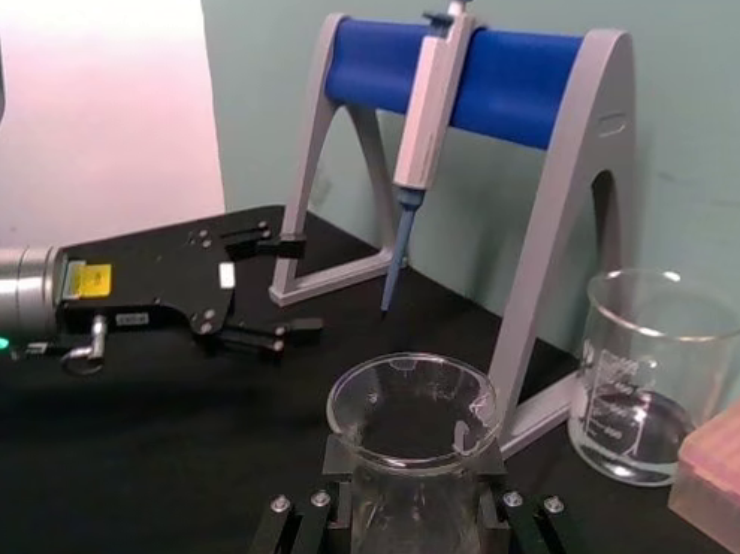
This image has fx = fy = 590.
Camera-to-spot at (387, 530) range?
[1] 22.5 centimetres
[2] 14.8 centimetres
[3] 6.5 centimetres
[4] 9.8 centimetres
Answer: [2] 14.8 centimetres
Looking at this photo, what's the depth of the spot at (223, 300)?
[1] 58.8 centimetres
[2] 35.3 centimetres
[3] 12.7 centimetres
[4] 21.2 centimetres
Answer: [2] 35.3 centimetres
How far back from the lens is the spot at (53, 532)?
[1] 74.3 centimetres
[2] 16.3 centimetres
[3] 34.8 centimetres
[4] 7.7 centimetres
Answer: [3] 34.8 centimetres
